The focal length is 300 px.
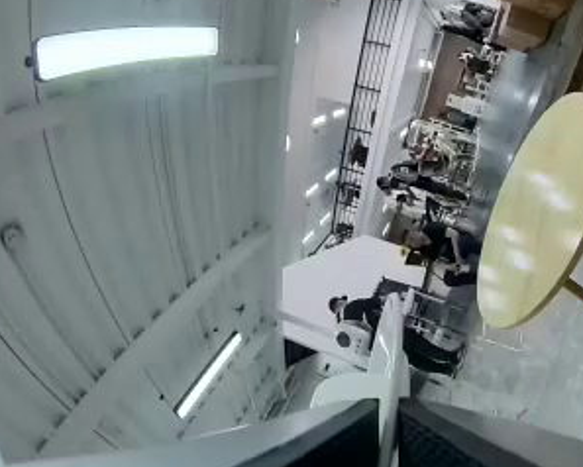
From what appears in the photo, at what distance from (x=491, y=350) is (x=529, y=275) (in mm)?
2074

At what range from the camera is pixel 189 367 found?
3.331 m

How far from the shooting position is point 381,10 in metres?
6.379

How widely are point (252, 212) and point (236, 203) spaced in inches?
14.32

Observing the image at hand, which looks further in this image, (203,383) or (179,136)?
(203,383)

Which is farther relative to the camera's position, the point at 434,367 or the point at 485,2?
the point at 485,2

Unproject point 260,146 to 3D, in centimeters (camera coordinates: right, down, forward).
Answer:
(-35.8, -93.9, 328.9)

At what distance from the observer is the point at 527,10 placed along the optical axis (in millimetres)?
1884

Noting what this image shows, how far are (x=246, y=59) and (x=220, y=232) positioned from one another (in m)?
1.702

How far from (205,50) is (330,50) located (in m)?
7.014

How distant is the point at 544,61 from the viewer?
6.329ft

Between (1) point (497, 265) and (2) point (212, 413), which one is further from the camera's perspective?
(2) point (212, 413)

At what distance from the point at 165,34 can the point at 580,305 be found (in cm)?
260.0

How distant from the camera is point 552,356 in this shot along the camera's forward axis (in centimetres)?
106.1

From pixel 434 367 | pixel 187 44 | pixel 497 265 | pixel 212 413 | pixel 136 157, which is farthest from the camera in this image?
pixel 212 413

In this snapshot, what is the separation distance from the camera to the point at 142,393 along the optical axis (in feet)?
8.795

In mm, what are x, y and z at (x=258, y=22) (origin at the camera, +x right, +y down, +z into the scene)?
(-404, -1904, 2527)

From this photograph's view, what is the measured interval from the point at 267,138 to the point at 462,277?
251.5 cm

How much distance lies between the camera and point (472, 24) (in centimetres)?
465.7

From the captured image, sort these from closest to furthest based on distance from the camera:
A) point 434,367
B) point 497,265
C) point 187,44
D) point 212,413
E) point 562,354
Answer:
1. point 497,265
2. point 562,354
3. point 187,44
4. point 434,367
5. point 212,413

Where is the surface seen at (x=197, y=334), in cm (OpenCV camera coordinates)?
(-109.3, 110.2, 333.9)

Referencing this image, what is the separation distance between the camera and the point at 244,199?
3.463 meters

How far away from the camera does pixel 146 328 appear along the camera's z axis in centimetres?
259.2
